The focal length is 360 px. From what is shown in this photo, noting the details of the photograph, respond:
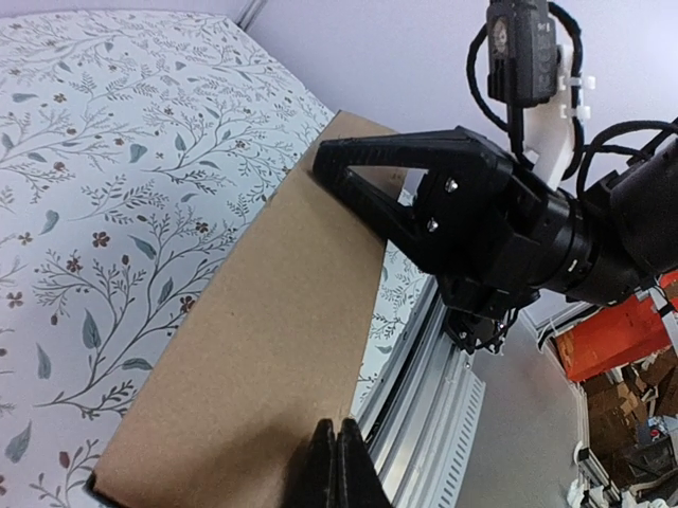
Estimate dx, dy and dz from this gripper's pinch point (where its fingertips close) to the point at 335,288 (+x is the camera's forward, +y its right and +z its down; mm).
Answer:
(43, 0, -38)

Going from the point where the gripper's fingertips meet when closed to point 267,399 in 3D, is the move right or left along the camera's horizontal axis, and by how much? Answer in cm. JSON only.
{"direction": "left", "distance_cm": 1.9}

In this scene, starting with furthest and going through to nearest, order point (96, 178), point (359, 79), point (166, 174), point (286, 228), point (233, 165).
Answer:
point (359, 79) → point (233, 165) → point (166, 174) → point (96, 178) → point (286, 228)

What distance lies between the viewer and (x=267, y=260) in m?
0.125

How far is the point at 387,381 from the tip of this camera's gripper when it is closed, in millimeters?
309

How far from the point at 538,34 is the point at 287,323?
15.1cm

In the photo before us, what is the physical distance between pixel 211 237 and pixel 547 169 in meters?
0.300

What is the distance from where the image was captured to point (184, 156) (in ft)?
1.255

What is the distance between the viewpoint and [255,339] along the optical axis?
0.104 metres

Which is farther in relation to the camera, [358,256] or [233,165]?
[233,165]

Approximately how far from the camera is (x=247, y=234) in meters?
0.127

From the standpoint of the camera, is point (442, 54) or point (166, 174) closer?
point (166, 174)

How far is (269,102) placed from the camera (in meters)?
0.571

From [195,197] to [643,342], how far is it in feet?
3.034

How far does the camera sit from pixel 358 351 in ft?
0.408

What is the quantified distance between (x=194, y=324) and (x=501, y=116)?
26.87 inches

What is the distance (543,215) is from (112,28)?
2.058 feet

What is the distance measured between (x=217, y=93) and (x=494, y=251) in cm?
48.7

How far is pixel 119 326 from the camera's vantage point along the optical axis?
0.240m

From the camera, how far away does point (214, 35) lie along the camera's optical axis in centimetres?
60.3

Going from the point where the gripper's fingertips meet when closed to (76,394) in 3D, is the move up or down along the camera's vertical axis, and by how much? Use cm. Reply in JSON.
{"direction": "down", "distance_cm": 4.8}

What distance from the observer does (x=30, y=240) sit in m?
0.221

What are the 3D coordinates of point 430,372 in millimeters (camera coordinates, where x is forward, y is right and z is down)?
(430, 121, 157)

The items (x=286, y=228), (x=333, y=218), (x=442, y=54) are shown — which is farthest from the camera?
(x=442, y=54)

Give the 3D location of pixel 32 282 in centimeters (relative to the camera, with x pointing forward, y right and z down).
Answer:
(20.8, -23.1, 2.6)

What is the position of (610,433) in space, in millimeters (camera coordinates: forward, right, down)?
(1917, 2060, 1385)
